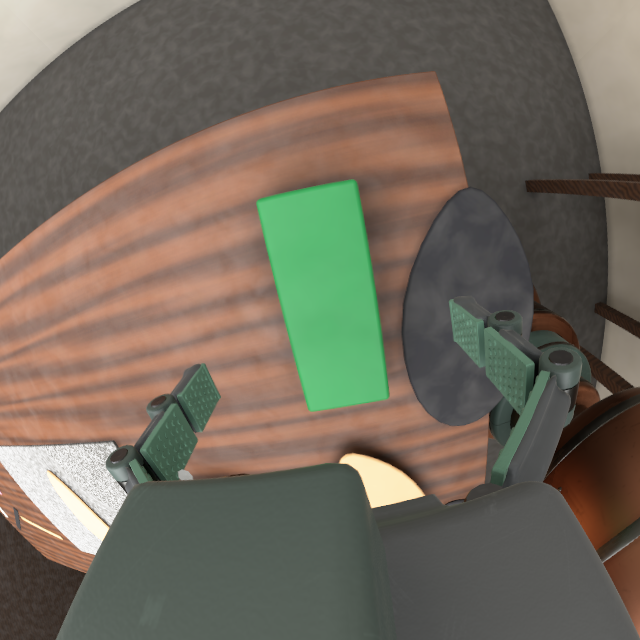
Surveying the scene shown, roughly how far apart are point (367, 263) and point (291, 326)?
0.082 meters

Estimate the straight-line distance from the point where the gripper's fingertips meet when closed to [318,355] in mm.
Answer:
107

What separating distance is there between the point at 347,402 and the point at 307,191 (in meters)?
0.190

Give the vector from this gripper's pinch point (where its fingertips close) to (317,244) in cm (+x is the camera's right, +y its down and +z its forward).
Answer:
(-0.6, -7.6, 7.2)

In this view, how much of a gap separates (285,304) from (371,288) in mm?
71

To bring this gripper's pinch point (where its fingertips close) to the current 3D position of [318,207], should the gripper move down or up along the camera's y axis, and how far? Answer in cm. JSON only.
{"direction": "up", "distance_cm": 10.3}

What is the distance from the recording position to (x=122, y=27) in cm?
70.7

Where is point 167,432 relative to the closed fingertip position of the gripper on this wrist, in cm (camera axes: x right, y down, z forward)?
(-7.0, 3.1, -4.9)

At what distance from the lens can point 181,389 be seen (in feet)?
0.487

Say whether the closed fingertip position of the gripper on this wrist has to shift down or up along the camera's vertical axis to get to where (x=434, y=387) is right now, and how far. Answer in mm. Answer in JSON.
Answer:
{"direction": "down", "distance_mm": 58}

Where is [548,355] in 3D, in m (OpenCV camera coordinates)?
(0.077, 0.012, 0.089)

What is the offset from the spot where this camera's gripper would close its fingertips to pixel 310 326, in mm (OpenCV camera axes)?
(-12, -12, 97)

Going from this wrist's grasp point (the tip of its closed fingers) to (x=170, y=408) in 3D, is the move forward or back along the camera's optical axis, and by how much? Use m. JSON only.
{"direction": "back", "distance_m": 0.038}

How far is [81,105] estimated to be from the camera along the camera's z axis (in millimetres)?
823

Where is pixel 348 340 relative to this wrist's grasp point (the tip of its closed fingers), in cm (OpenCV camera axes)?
(2.0, 0.0, 10.1)

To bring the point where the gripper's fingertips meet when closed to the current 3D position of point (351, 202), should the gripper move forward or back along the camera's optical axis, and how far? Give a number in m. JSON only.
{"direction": "forward", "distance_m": 0.060}

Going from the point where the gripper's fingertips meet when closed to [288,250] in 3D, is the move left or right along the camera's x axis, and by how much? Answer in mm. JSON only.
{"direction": "left", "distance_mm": 29}

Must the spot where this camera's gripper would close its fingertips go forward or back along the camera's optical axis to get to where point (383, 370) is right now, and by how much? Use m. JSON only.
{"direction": "forward", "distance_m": 0.111}

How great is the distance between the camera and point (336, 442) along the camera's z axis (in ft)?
1.238

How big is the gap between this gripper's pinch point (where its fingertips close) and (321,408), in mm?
143
